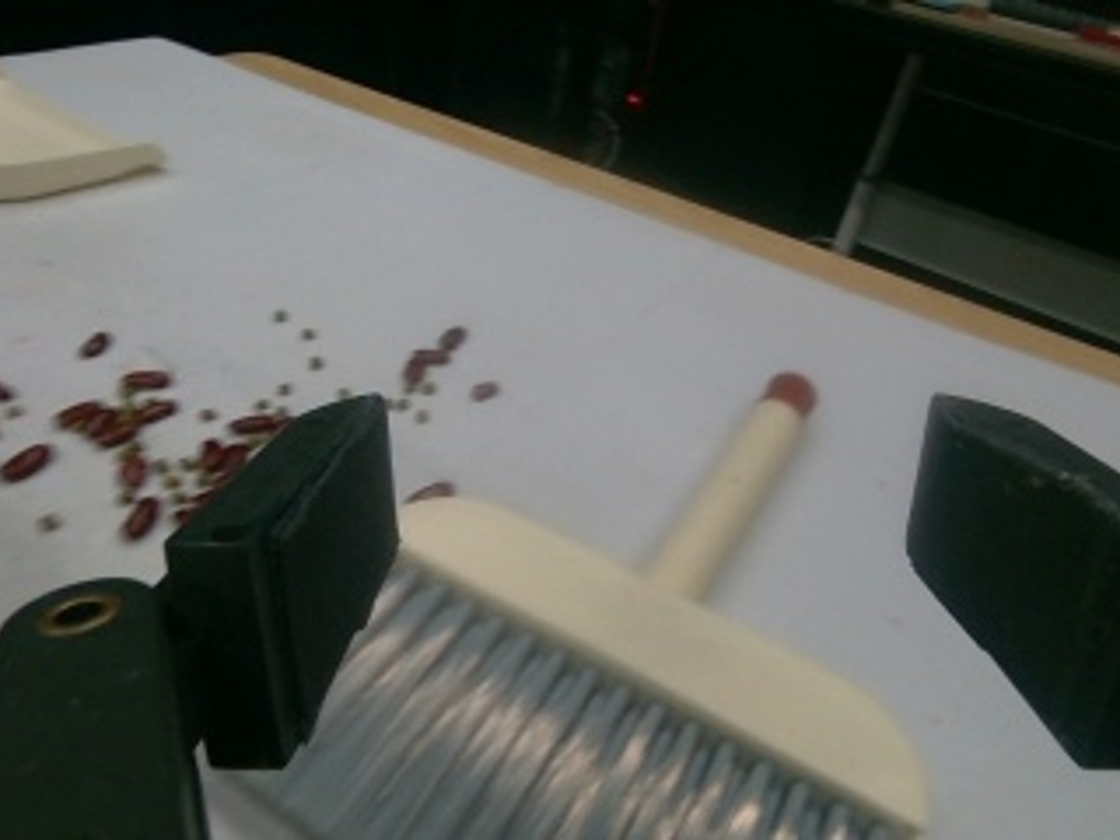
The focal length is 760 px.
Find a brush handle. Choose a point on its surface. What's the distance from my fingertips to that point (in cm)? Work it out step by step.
Where the fingertips would meet: pixel (653, 464), depth: about 11.2 cm
Brush handle: pixel (733, 495), depth: about 28.7 cm
Forward = object depth - fingertip depth = 28.7 - 11.2 = 17.5 cm
Right of the fingertips: about 4.4 cm
Down from the fingertips: about 2.2 cm
Distance = sqrt(forward^2 + right^2 + down^2) = sqrt(17.5^2 + 4.4^2 + 2.2^2) = 18.2 cm
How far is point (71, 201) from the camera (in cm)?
38.9
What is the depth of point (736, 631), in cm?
23.8
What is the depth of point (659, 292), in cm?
40.9
